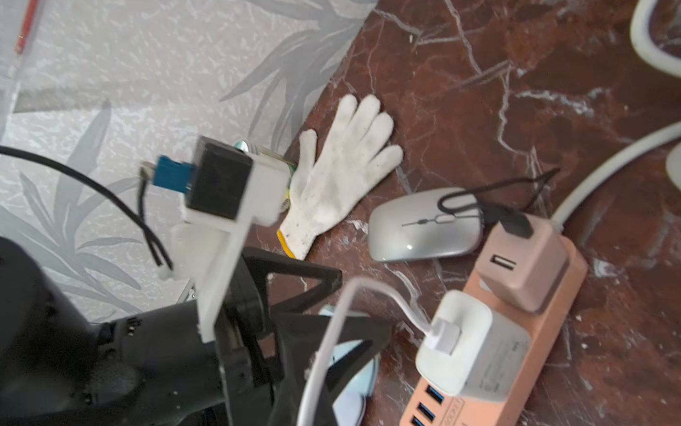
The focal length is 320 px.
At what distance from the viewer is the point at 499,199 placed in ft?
0.92

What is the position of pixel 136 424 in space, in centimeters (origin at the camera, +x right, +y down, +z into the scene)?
(-10.2, 9.8, 14.9)

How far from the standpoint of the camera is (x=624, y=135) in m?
0.24

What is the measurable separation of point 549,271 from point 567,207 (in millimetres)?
69

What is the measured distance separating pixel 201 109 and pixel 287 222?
20.7 centimetres

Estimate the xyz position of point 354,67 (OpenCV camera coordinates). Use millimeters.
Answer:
(15, -183, 438)

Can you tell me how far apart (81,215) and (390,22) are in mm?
525

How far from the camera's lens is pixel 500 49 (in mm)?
307

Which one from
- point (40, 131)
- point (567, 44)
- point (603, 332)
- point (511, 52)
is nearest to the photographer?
point (603, 332)

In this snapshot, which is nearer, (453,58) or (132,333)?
(132,333)

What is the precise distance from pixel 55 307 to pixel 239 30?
413mm

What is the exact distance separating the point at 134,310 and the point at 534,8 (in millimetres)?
762

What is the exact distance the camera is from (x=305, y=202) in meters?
0.42

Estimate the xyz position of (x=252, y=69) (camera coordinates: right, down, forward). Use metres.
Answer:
(-0.133, -0.198, 0.458)

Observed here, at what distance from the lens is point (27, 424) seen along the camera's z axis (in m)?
0.10

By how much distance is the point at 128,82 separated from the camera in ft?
1.28

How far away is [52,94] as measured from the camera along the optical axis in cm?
35.8

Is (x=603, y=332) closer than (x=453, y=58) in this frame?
Yes

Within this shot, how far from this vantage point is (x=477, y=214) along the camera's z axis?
26.8 cm

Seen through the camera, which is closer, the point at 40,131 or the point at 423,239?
the point at 423,239

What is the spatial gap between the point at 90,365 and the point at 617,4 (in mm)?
388

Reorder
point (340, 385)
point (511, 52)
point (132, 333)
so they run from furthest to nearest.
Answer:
1. point (511, 52)
2. point (340, 385)
3. point (132, 333)

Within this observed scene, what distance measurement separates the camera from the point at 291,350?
14.9 cm
